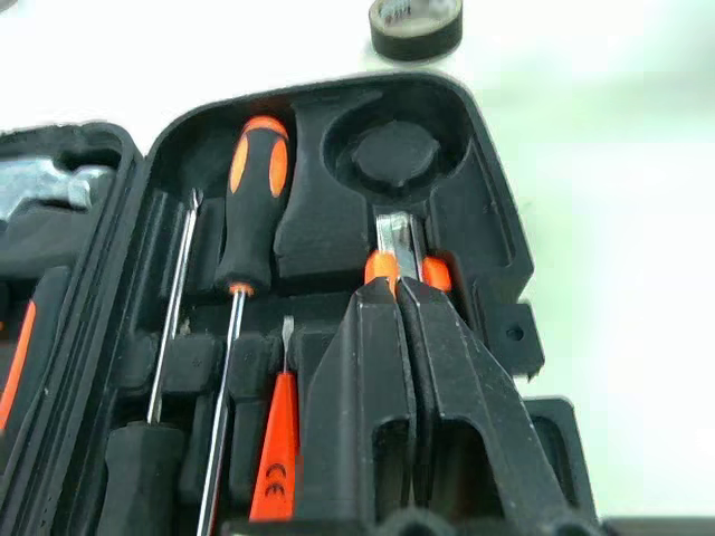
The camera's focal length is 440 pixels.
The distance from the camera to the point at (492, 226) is 15.5 cm.
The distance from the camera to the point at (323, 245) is 16.3 cm.
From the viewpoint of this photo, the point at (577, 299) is 15.9 cm away.
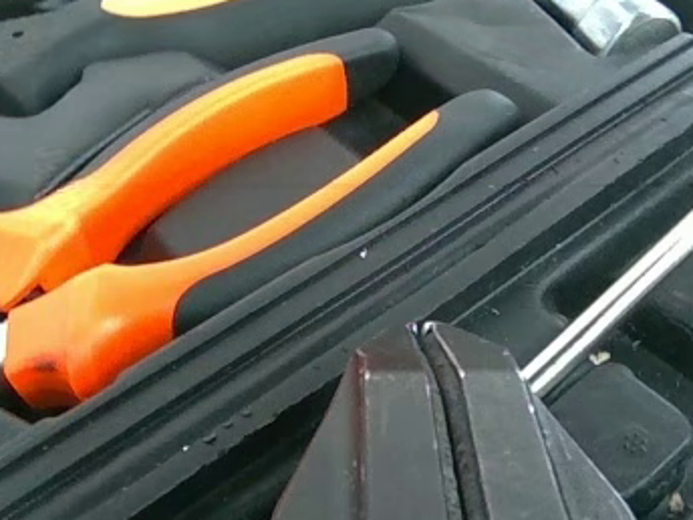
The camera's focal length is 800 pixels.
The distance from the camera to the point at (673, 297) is 13.6 cm.
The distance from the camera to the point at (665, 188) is 14.8 cm.
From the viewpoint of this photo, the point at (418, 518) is 5.9 cm away.
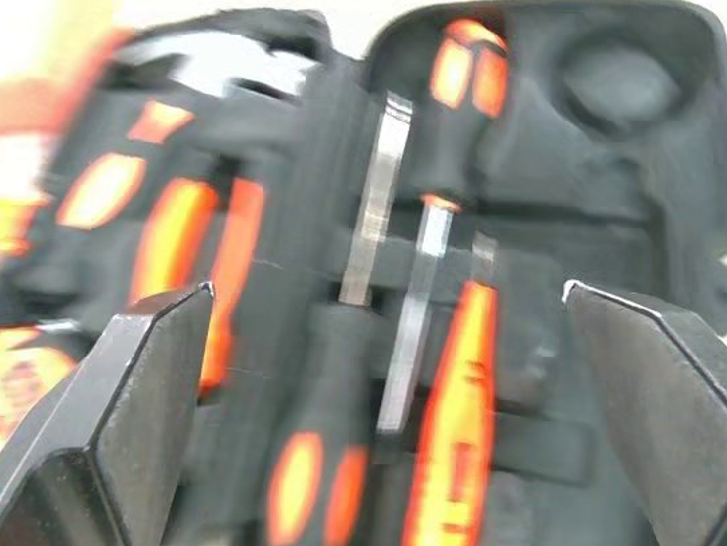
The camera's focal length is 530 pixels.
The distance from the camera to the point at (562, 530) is 15.8 cm.
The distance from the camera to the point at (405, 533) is 16.5 cm.
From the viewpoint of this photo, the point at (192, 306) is 8.7 cm away.
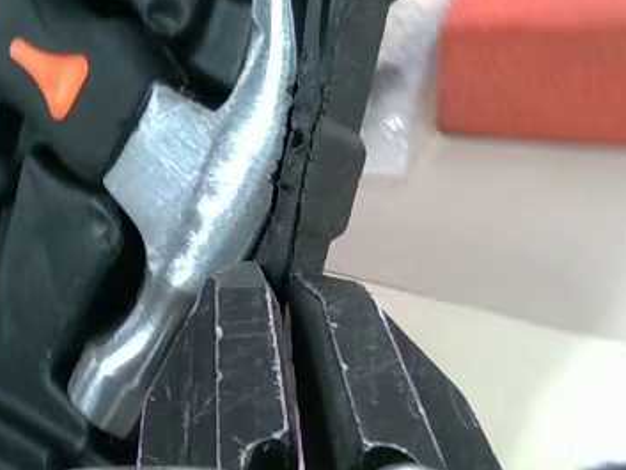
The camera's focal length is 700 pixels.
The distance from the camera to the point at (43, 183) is 11.1 cm.
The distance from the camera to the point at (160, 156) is 10.4 cm.
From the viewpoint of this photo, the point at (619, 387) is 19.7 cm away.
